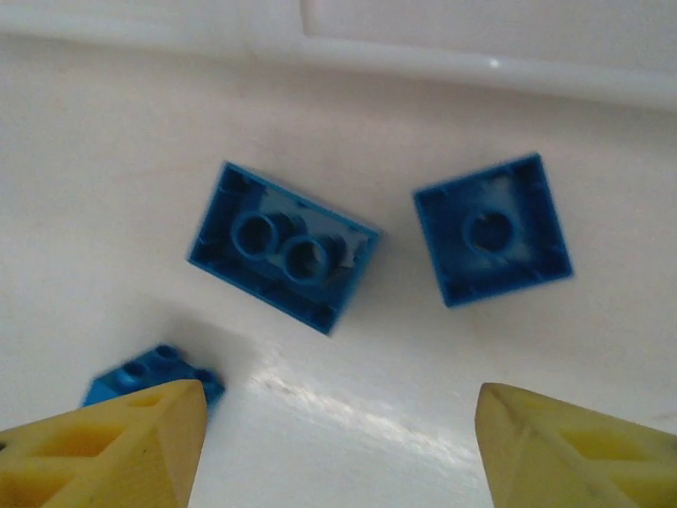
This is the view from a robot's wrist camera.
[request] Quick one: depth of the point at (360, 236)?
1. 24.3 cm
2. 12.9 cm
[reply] 2.
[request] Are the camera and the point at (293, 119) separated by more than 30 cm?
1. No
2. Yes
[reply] 1.
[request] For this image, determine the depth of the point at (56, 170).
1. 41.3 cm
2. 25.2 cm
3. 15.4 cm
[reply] 3.
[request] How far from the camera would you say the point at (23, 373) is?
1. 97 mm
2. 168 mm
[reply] 2.
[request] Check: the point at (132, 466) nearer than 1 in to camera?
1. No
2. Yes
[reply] 1.
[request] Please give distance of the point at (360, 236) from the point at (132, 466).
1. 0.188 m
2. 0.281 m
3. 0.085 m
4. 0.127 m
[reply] 3.
